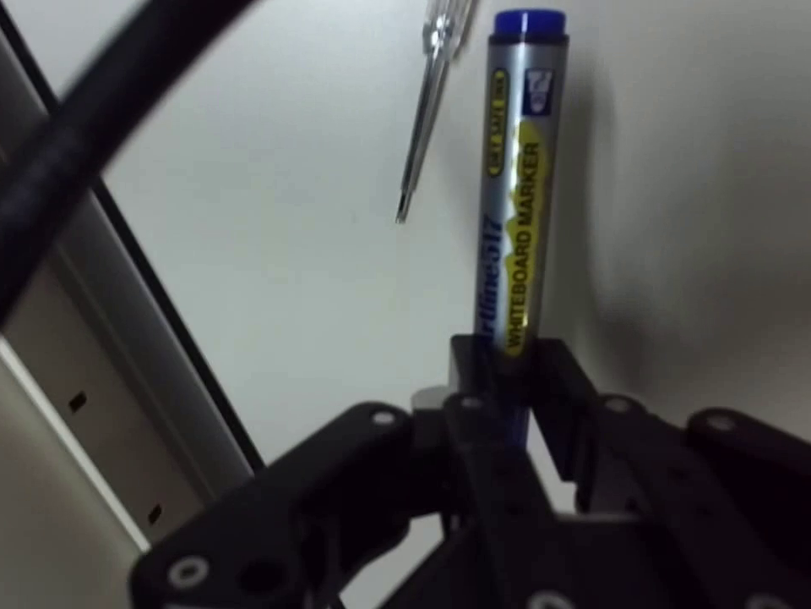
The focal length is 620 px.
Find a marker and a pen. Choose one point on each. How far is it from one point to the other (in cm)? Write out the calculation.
Marker: pixel (523, 186), depth ~ 14.8 cm
Pen: pixel (421, 127), depth ~ 23.6 cm
Offset across the image ~ 4.5 cm
Depth offset = 23.6 - 14.8 = 8.8 cm
Total distance = sqrt(offset across the image**2 + depth offset**2) = sqrt(4.5**2 + 8.8**2) = 9.9 cm
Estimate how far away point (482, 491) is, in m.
0.092
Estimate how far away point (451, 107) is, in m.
0.235
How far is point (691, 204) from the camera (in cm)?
23.6
